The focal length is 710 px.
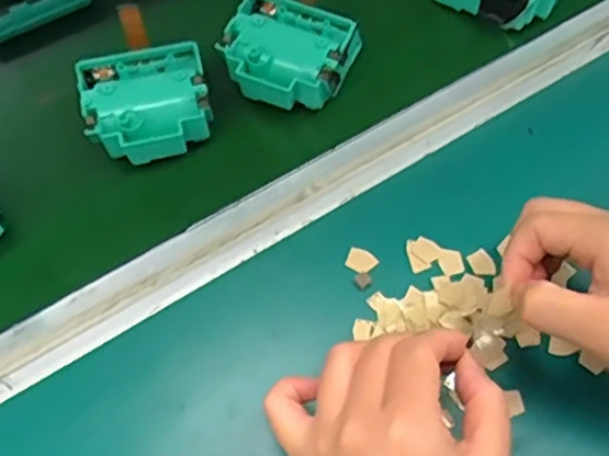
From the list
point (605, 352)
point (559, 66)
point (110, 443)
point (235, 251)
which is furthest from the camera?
point (559, 66)

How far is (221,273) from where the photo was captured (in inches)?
16.68

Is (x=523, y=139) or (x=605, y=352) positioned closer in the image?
(x=605, y=352)

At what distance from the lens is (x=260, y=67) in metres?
0.452

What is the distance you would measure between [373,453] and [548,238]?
5.65 inches

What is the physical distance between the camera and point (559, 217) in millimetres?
349

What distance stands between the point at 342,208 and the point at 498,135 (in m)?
0.118

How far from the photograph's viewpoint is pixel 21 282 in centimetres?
44.3

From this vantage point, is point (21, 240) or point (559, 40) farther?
point (559, 40)

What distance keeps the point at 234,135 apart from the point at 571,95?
0.227 metres

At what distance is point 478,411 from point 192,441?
0.523ft

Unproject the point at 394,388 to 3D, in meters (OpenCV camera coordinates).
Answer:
(0.038, 0.068, 0.295)

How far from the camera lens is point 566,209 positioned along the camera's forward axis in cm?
35.4

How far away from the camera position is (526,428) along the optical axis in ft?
1.269

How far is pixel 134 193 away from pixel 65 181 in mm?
45

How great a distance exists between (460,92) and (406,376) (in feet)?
0.793

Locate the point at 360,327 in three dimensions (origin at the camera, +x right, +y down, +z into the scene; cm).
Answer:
(3.3, 5.8, 40.6)

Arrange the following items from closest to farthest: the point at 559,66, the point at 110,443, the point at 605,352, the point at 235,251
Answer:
the point at 605,352 → the point at 110,443 → the point at 235,251 → the point at 559,66

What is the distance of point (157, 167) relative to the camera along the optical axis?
46.1 centimetres

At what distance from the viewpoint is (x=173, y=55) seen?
452mm

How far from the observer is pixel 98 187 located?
459mm

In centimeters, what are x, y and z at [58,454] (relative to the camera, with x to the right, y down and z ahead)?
(-12.9, 12.0, 37.8)

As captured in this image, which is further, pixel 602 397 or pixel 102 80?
pixel 102 80
